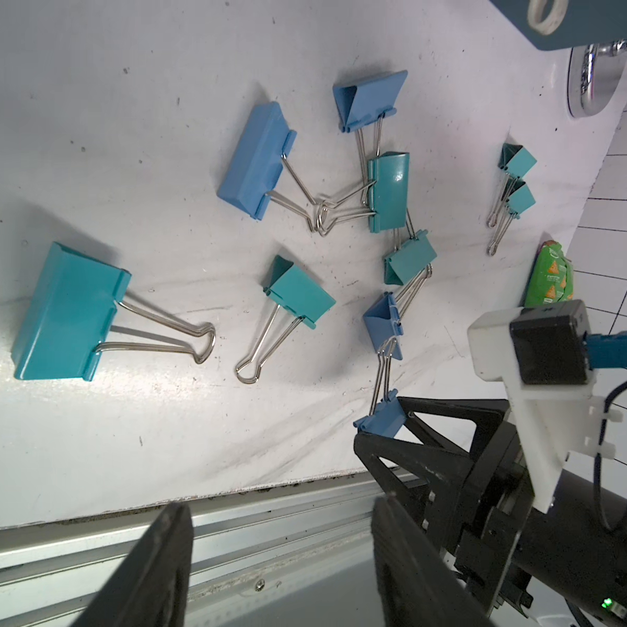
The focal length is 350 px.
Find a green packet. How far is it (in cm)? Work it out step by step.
Pixel: (549, 288)
Edge pixels: (531, 274), (572, 272)
Size in pixels = sqrt((572 - 531)^2 + (274 - 272)^2) = 41 px
Actual size: about 6.2 cm
Distance = focal length * actual size / size in pixels = 350 * 6.2 / 41 = 52.9 cm
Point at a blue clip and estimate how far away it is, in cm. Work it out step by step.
Pixel: (364, 101)
Edge pixels: (368, 78), (378, 118)
Size in pixels = sqrt((378 - 368)^2 + (118 - 78)^2) = 41 px
Actual size: about 2.6 cm
Distance = focal length * actual size / size in pixels = 350 * 2.6 / 41 = 22.2 cm
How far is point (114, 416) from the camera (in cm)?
18.9
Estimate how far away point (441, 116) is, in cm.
28.9
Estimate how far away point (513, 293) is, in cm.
51.6
